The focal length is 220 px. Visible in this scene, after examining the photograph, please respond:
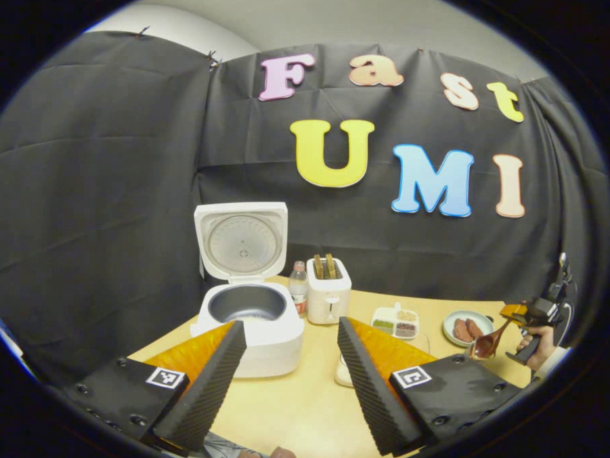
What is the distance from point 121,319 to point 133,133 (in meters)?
0.962

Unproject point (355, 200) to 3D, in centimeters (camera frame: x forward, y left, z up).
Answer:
(89.9, -21.8, 13.6)

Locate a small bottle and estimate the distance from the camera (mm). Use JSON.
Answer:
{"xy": [298, 288], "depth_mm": 682}

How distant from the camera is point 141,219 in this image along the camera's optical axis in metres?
0.757

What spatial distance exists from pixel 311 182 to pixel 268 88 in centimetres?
61.9

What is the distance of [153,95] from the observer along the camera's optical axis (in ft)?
2.140

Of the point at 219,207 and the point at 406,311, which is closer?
the point at 219,207

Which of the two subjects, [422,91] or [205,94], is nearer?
[422,91]

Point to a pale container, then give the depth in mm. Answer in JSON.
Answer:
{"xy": [342, 372], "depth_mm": 417}

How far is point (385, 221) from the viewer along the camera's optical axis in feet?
2.897

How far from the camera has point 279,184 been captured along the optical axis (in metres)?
0.960

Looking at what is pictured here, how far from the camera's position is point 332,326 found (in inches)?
26.09

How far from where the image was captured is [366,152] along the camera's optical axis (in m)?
0.835

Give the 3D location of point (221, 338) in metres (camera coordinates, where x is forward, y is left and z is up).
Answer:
(0.112, 0.052, -0.078)

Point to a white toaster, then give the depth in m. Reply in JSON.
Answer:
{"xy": [328, 293], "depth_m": 0.638}

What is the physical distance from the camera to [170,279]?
0.908 meters

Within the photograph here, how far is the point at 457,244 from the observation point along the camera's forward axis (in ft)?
2.618

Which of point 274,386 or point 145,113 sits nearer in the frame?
point 274,386

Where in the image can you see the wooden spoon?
(487, 343)

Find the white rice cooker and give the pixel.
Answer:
(253, 332)

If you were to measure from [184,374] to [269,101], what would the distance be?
1.143 m

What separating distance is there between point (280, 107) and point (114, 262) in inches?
43.31
